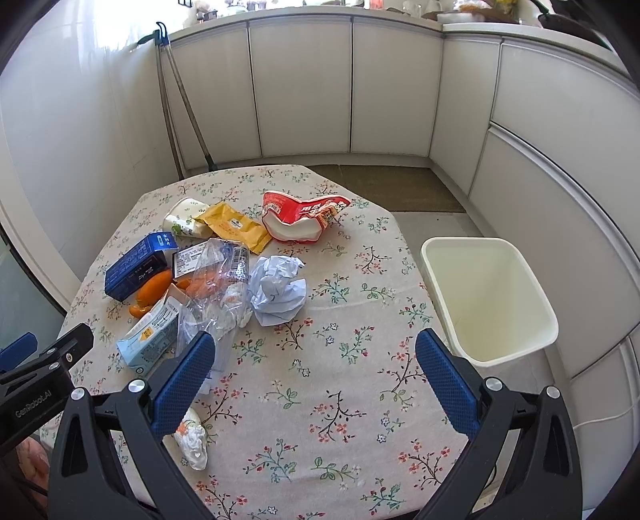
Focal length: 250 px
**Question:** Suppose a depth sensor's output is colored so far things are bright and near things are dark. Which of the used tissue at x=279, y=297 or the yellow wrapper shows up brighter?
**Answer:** The yellow wrapper

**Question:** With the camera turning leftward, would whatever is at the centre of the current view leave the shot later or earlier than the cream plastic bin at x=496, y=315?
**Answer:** Later

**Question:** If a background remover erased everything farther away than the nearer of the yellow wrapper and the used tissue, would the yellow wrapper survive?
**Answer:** No

